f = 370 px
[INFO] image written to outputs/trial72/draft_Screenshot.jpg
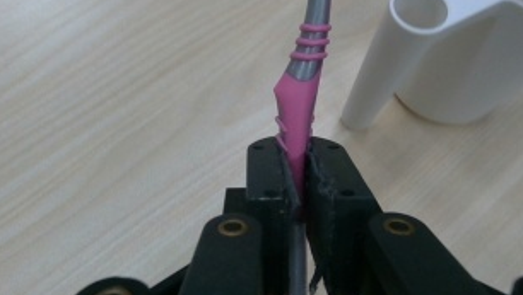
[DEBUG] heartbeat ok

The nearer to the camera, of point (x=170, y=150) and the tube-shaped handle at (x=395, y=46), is the tube-shaped handle at (x=395, y=46).
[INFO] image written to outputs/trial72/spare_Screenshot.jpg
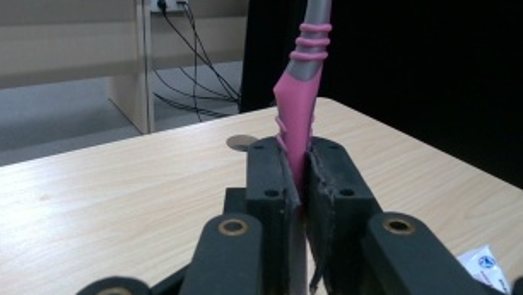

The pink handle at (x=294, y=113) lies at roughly 9.0 centimetres from the camera.
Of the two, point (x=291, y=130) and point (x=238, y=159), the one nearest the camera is point (x=291, y=130).
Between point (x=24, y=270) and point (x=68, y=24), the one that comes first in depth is point (x=24, y=270).
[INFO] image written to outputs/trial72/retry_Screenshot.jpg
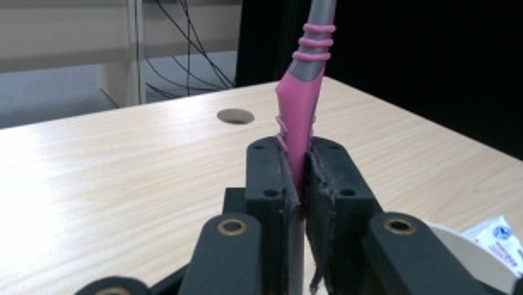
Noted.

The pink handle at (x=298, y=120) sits 9.1 centimetres from the camera.
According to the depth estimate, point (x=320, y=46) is 8.5 centimetres from the camera.
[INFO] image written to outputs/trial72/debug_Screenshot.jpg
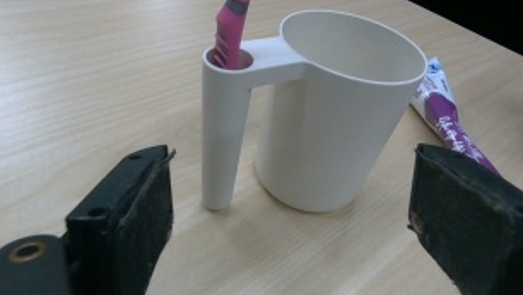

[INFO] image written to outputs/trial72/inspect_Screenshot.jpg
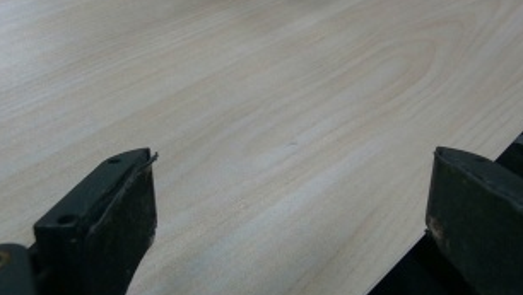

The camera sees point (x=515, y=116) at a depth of 17.4 centimetres.
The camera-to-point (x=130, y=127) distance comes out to 14.9 centimetres.
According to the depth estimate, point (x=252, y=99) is 16.4 centimetres from the camera.
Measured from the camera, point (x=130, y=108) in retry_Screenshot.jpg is 47.5 centimetres away.
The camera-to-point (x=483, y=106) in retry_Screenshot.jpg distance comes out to 76.4 centimetres.
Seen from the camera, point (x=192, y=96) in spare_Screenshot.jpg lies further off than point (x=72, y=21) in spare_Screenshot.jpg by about 59.8 centimetres.
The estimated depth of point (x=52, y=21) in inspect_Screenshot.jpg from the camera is 18.1 centimetres.
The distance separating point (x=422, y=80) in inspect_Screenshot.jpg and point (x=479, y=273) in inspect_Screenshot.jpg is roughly 12.7 centimetres.
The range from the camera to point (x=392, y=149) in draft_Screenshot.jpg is 21.6 centimetres.
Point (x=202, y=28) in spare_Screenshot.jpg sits 174.5 centimetres from the camera.
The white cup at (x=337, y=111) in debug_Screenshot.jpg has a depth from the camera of 16.8 centimetres.
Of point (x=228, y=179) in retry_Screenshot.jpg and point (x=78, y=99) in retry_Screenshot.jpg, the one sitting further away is point (x=78, y=99) in retry_Screenshot.jpg.
